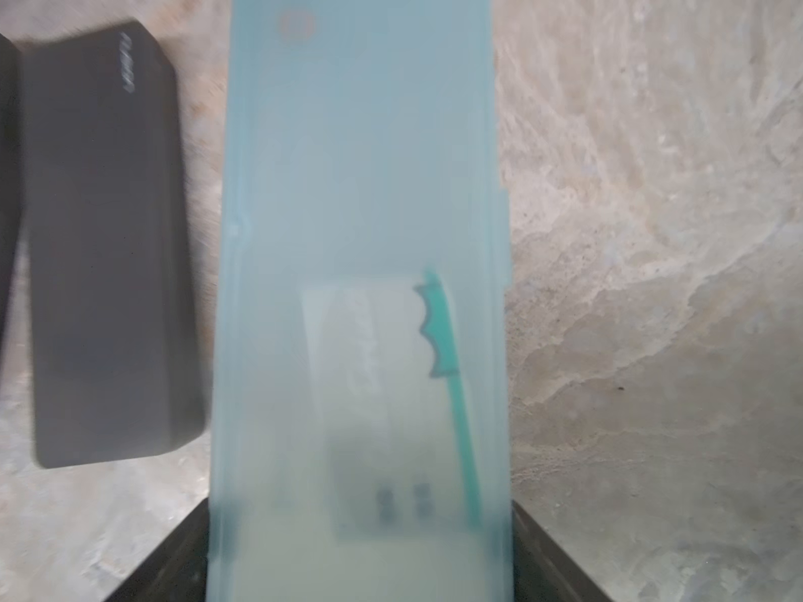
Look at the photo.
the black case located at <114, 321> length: 0.198 metres
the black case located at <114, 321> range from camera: 0.159 metres
